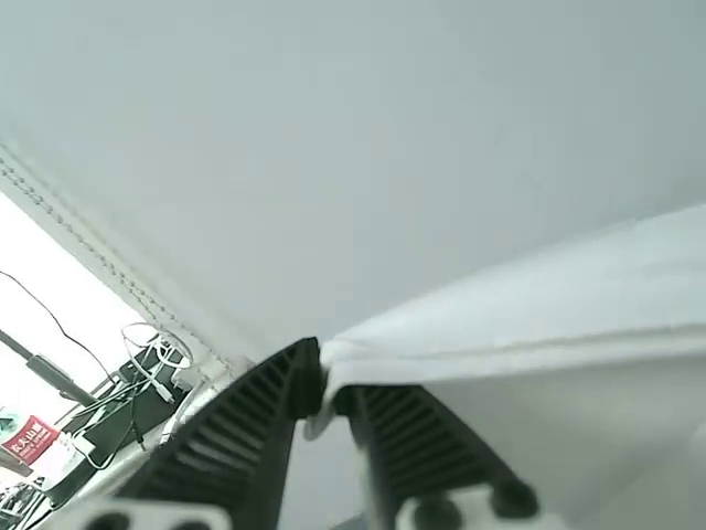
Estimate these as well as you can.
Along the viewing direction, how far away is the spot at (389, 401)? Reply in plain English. It's roughly 10.7 cm from the lens.
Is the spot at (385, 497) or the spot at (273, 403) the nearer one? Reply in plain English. the spot at (385, 497)
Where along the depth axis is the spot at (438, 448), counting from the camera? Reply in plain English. Roughly 9.1 cm from the viewpoint.
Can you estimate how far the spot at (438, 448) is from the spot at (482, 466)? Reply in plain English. They're about 0.9 cm apart.
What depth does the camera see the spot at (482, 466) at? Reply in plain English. Approximately 8.5 cm.
